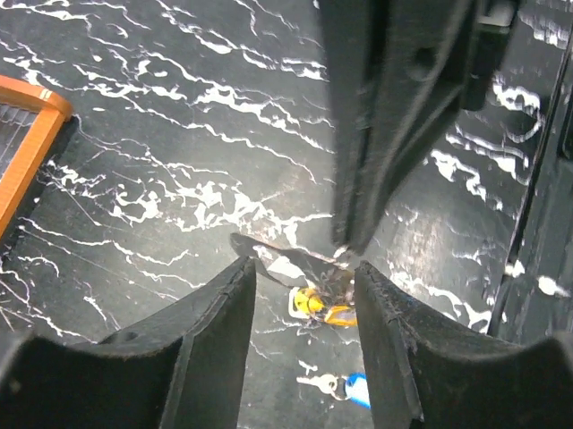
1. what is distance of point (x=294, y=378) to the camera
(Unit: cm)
Close to 31.4 cm.
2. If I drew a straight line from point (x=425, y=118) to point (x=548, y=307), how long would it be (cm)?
roughly 28.4 cm
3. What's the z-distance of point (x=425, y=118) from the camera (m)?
That's 0.145 m.
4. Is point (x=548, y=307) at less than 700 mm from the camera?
Yes
